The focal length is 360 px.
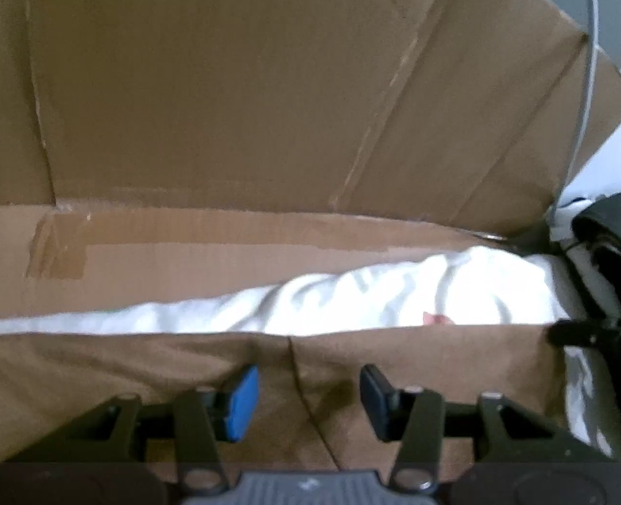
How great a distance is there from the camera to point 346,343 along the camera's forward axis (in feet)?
0.529

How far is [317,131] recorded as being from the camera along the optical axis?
0.686 ft

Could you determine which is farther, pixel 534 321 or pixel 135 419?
pixel 534 321

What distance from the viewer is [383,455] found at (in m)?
0.134

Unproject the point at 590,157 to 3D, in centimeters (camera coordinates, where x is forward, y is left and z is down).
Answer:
(24.7, -25.2, -9.3)

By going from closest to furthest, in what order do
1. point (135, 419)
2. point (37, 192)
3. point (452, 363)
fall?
point (135, 419), point (452, 363), point (37, 192)

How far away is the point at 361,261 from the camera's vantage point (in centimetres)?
24.2

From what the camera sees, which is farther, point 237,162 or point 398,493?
point 237,162

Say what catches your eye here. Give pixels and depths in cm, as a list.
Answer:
- white cloth (385, 296): 19.5 cm
- open cardboard box (239, 92): 18.1 cm

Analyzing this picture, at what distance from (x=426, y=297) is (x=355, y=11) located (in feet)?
0.529

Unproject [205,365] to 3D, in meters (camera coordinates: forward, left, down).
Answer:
(0.140, 0.043, 0.046)

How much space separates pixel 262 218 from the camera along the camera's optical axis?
24.7 centimetres

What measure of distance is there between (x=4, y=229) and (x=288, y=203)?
0.207 metres

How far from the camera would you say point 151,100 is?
0.564ft

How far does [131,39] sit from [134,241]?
12.1 cm

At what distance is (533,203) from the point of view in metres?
0.286

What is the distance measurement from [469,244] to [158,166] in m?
0.248

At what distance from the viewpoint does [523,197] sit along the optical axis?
27.8cm
